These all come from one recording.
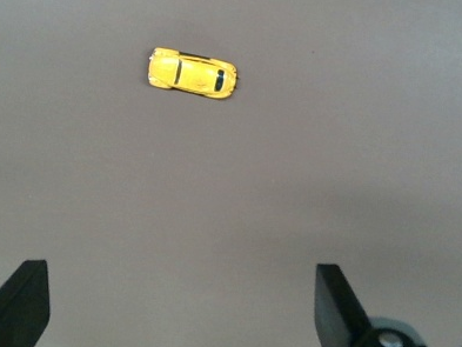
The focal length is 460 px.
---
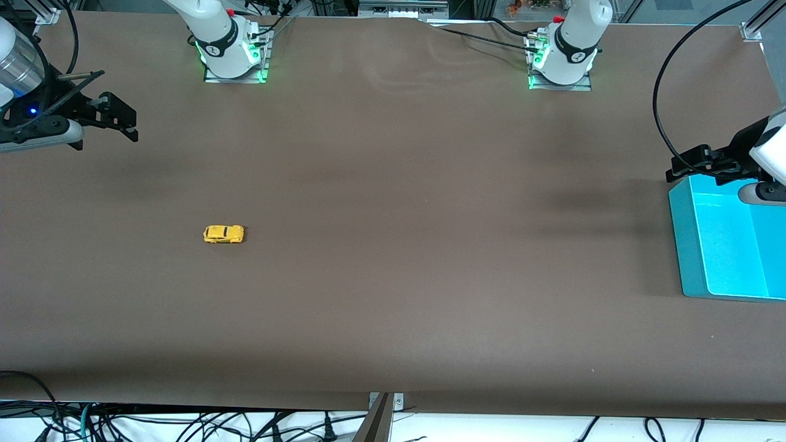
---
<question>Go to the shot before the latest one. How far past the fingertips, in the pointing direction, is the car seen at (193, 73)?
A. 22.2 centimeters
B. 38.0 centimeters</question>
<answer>B.</answer>
